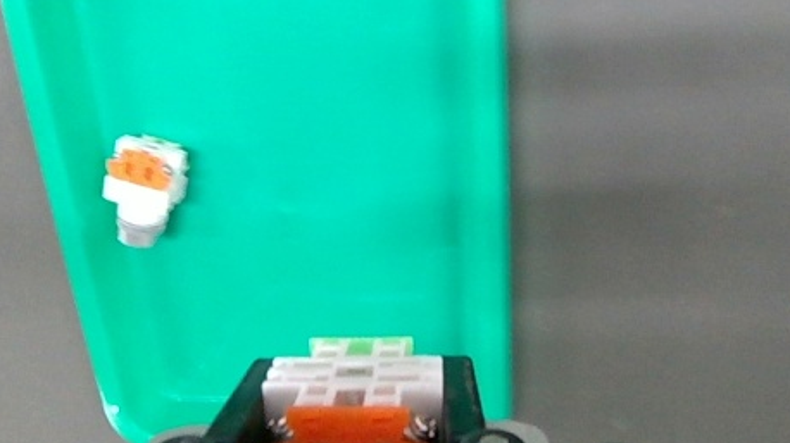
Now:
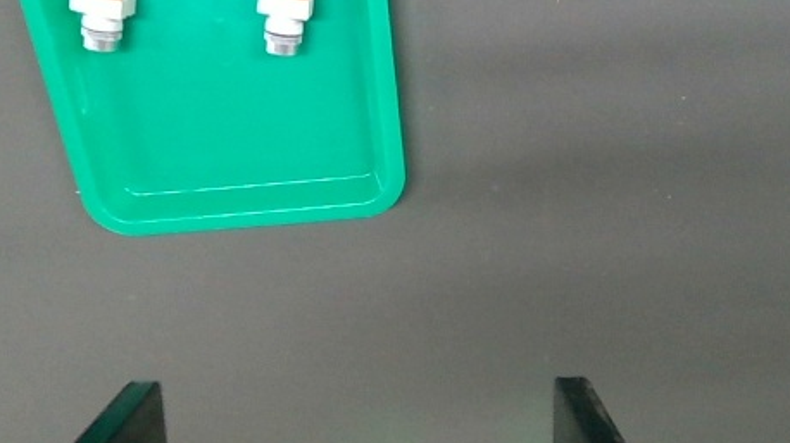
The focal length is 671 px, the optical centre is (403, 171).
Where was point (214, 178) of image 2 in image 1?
hidden
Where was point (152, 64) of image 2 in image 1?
[202, 256]
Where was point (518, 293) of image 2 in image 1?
out of view
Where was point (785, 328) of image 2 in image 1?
out of view
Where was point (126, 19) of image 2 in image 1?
[173, 208]
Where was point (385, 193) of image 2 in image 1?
hidden
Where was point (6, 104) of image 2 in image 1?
[24, 288]
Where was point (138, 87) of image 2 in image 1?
[183, 280]
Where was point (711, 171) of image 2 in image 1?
out of view
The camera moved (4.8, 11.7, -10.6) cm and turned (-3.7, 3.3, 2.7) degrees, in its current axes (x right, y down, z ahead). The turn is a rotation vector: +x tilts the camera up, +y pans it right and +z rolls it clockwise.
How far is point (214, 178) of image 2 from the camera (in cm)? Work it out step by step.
Match in image 1: hidden, so can't triangulate
Depth by eye ≈ 56.2 cm
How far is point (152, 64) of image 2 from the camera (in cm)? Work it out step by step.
Match in image 1: (202, 256)
Lens distortion: small
With the camera's turn undone = (202, 256) rotated by (3.7, -3.3, -2.7) degrees = (164, 224)
Shift in y = 224 − 64 = 160 px
Pixels from centre = 224 − 171 = 53 px
Depth = (focal length × move down − pixels from centre × move ahead) / shift = (671 × 11.7 − 53 × (-10.6)) / 160 = (7850.7 − (-561.8)) / 160 = 8412.5 / 160 = 52.6 cm
